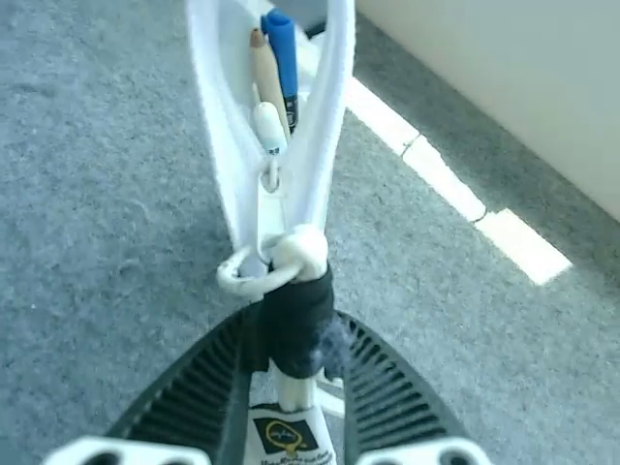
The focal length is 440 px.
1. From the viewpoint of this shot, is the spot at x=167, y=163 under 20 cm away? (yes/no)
No.
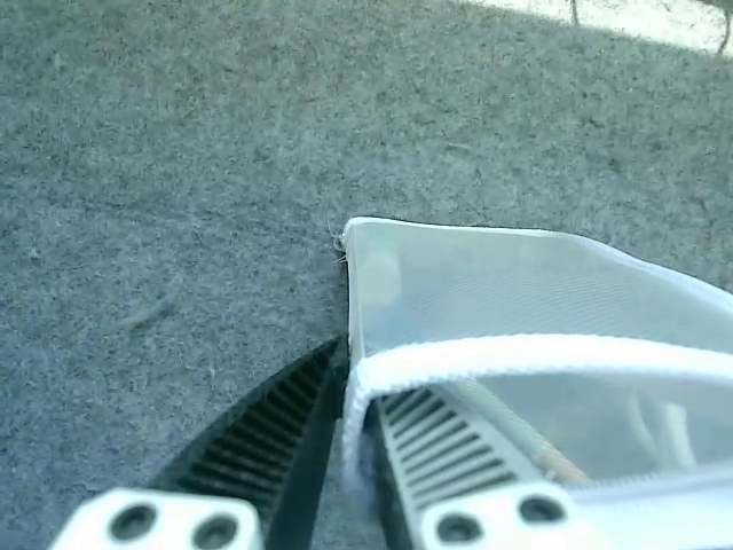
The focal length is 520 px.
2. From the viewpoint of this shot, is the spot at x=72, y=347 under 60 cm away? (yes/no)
Yes.
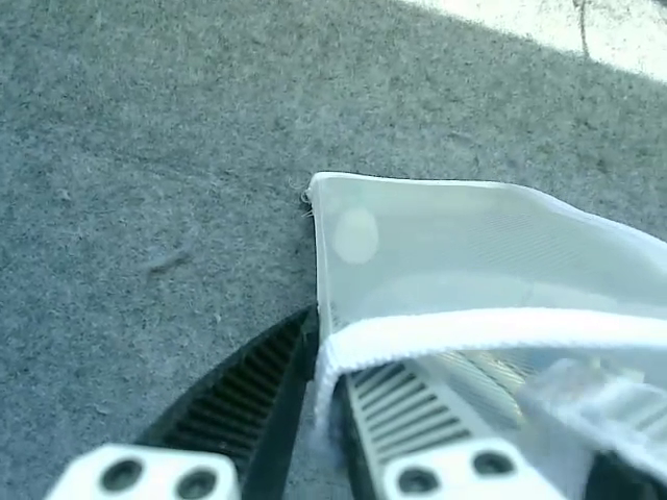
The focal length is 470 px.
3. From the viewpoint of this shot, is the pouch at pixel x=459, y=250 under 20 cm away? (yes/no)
No.
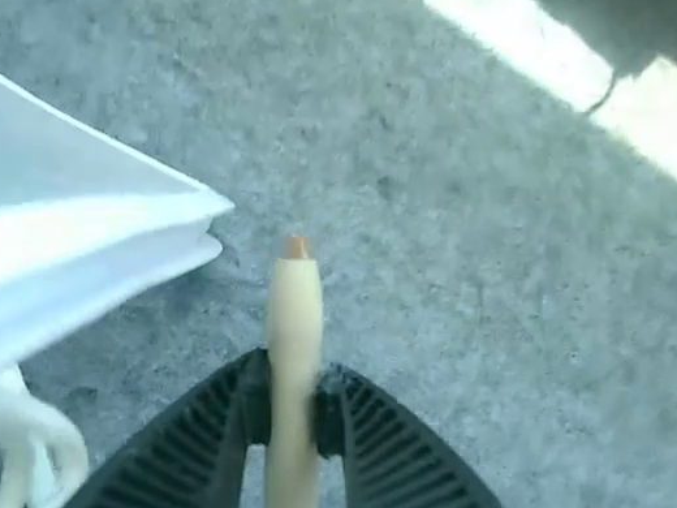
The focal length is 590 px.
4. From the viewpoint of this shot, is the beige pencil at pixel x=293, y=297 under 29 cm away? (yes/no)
Yes.
